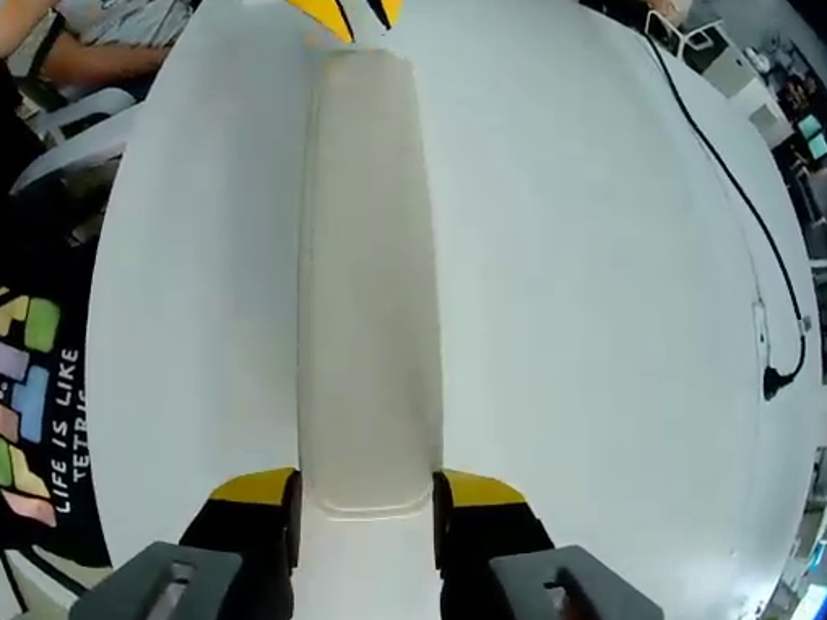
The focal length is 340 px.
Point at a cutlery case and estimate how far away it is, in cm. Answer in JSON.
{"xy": [369, 279], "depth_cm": 13.1}
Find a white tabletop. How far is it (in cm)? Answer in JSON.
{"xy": [569, 288], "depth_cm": 16.9}
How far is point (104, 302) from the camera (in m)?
0.154
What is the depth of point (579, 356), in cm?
16.2
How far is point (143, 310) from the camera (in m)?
0.155
